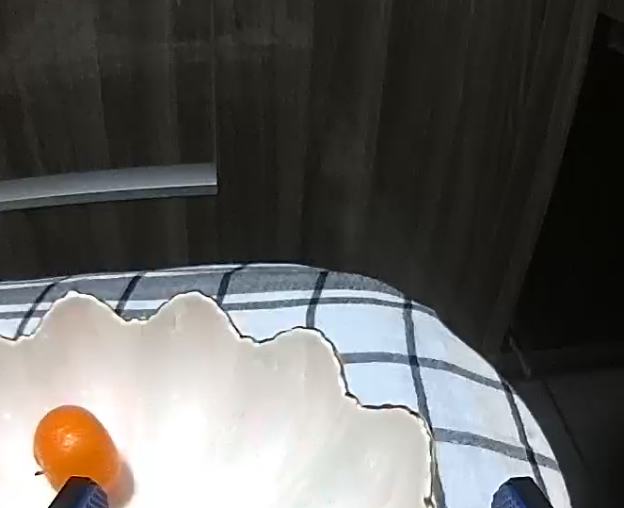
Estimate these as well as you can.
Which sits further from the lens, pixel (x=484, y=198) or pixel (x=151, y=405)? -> Pixel (x=484, y=198).
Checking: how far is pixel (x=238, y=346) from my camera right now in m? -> Maybe 0.270 metres.
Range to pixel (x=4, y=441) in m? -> 0.252 metres from the camera.
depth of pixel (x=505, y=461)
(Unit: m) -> Approximately 0.282 metres.
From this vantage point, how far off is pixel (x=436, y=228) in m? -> The depth is 0.738 metres.
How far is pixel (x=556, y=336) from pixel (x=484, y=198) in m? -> It's about 0.199 metres.
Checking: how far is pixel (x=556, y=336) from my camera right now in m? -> That's 0.688 metres.
